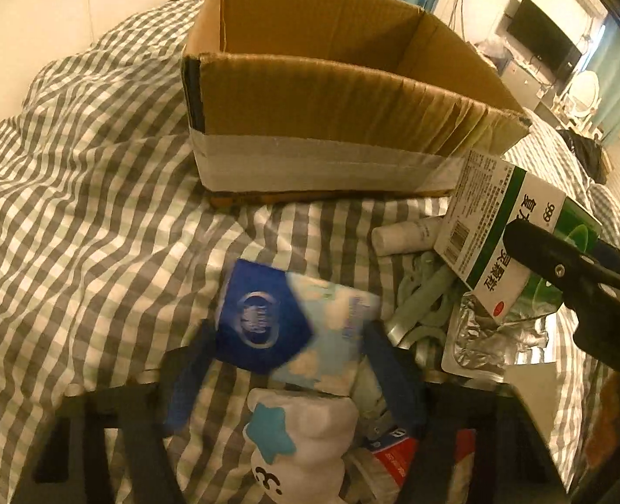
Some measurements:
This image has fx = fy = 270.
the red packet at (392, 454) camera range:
0.087 m
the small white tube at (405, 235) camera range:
0.160 m
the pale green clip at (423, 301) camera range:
0.141 m
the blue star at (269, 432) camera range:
0.085 m
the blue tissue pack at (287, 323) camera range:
0.122 m
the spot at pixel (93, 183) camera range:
0.133 m
